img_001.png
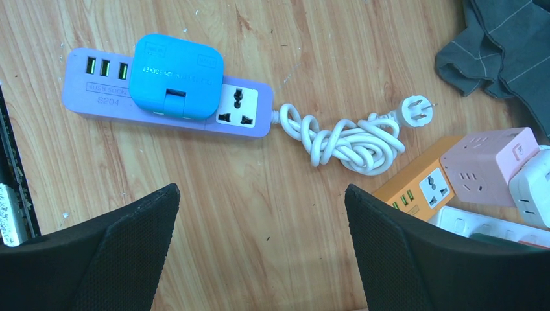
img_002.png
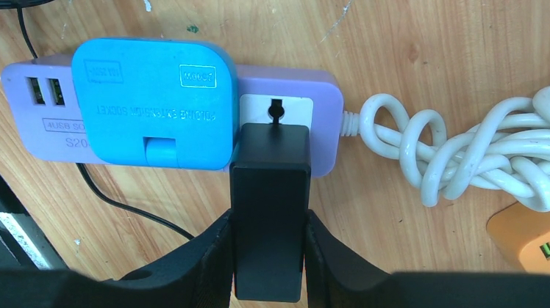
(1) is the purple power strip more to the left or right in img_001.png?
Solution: left
